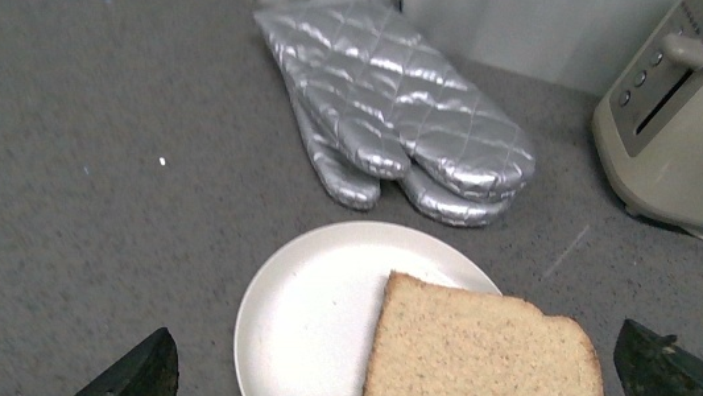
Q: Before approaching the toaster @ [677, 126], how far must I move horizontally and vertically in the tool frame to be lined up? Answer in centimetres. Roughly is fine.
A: right: 25 cm, down: 5 cm
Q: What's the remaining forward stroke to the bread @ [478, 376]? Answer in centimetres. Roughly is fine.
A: 16 cm
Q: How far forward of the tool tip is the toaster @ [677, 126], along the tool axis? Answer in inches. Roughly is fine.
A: 12 in
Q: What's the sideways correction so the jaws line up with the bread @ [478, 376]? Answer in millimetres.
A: right: 73 mm
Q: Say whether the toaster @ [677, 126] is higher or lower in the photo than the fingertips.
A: higher
